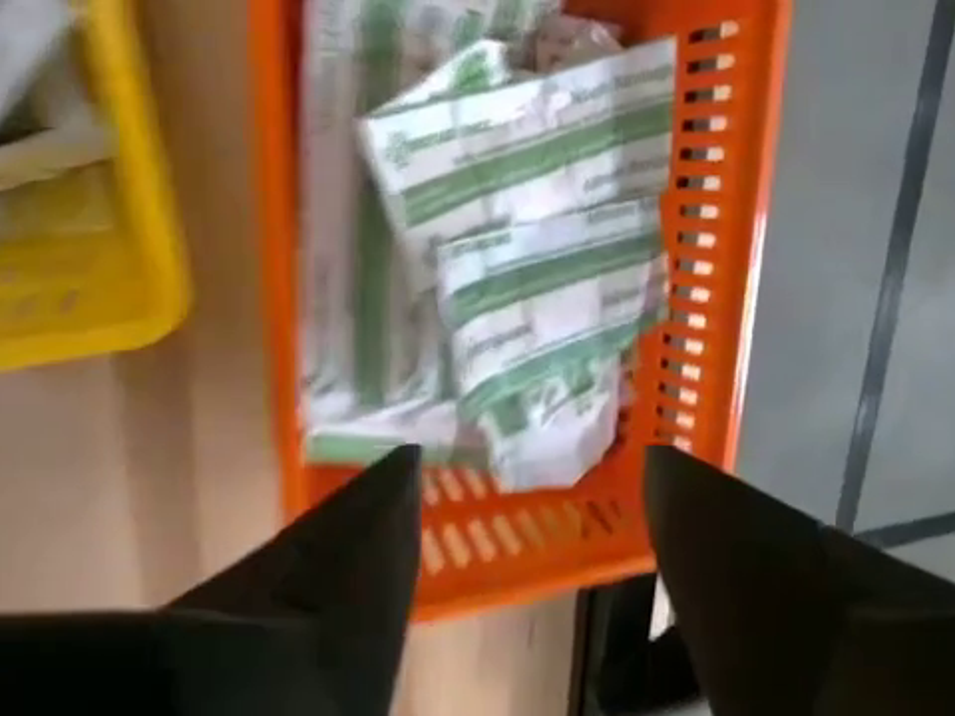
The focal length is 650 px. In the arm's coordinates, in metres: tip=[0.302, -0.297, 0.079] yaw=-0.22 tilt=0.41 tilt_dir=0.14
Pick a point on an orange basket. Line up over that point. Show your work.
Orange basket: pixel (721, 299)
Going straight down, the gripper lands at: (463, 409)
Error right in the image ≈ 0.068 m
Error up in the image ≈ 0.022 m
Image right, in the arm's axes = (cos(yaw), sin(yaw)) = (cos(-0.22), sin(-0.22)) = (0.976, -0.218)
Image up, in the arm's axes = (-sin(yaw), cos(yaw)) = (0.218, 0.976)
Move = error right × image right + error up × image up = 0.068 × (0.976, -0.218) + 0.022 × (0.218, 0.976) = (0.071, 0.007) m
New position = tip + move = (0.302, -0.297) + (0.071, 0.007) = (0.373, -0.290) m
Distance to move = √(0.071² + 0.007²) = 0.071 m
Already lined up (within 0.02 m)? 0.071 ≥ 0.02, so no
